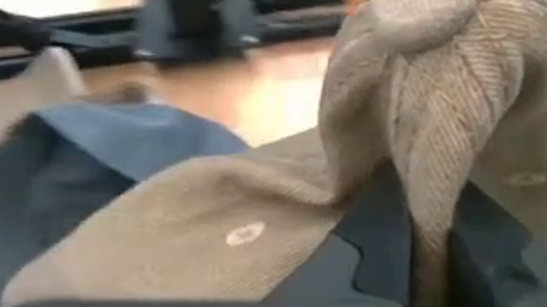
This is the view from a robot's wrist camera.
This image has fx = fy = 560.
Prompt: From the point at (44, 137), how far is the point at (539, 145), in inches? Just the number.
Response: 15.0

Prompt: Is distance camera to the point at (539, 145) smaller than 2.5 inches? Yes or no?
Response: No

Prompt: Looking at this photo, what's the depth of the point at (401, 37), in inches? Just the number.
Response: 3.8

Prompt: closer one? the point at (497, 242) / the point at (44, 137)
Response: point at (497, 242)

